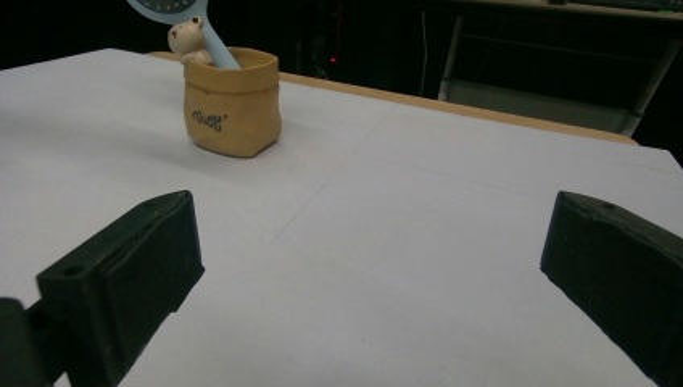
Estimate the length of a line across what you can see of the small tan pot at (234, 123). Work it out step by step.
True size ≈ 7.8 cm
Edges: (184, 103), (277, 103)
Size in the image = 277 - 184 = 93 px
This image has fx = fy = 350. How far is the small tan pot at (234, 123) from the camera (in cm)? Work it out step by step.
Distance = focal length * true size / size in the image = 350 * 7.8 / 93 = 29.4 cm
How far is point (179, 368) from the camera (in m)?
0.151
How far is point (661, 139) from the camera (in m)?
1.453
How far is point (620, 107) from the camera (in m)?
1.375
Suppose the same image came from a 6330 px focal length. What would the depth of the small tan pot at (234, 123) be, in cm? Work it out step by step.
Distance = focal length * true size / size in the image = 6330 * 7.8 / 93 = 530.9 cm
